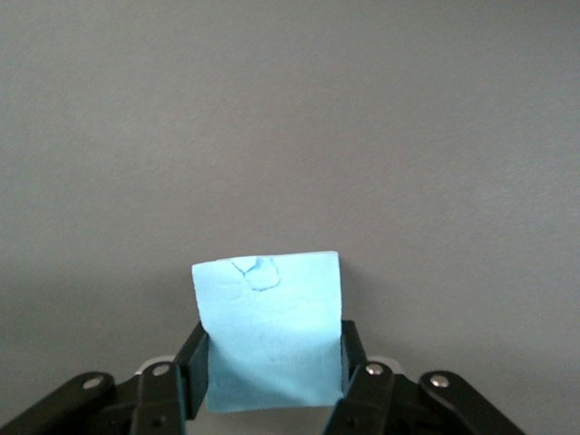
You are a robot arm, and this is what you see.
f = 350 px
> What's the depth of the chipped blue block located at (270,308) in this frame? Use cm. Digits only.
14
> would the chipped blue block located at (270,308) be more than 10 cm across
no
